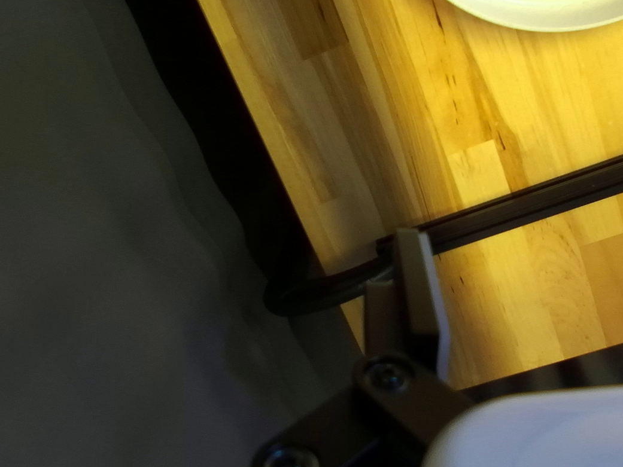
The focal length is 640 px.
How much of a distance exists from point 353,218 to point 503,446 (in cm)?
41.4

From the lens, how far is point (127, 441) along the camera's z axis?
41.2cm

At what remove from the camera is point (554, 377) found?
51.9 centimetres

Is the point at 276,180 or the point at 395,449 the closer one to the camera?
the point at 395,449

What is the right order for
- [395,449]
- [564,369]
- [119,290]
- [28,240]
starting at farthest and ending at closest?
[564,369] > [119,290] > [28,240] > [395,449]

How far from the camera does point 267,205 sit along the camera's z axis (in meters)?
0.569

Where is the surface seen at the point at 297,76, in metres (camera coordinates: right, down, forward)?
(-0.009, -0.109, 0.447)

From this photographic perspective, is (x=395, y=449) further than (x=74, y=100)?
No

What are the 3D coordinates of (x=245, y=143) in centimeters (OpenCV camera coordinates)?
(-5.7, -7.9, 56.3)

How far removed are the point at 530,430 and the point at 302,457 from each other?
35mm

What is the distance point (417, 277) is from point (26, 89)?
393 millimetres

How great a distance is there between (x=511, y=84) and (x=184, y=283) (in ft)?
0.951

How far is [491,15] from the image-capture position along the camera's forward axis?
409 mm

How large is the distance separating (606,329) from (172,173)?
379mm

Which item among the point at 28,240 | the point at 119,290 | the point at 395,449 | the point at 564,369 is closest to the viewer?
the point at 395,449

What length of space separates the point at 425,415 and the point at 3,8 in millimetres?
449

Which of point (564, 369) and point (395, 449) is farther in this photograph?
point (564, 369)

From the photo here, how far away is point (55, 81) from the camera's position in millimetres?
464

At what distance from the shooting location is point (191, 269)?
0.526m

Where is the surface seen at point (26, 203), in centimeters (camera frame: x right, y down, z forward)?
(-17.8, -1.9, 40.8)

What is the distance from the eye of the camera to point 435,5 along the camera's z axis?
0.420 meters

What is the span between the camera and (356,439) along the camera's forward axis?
0.096 meters

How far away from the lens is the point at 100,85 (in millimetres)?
503
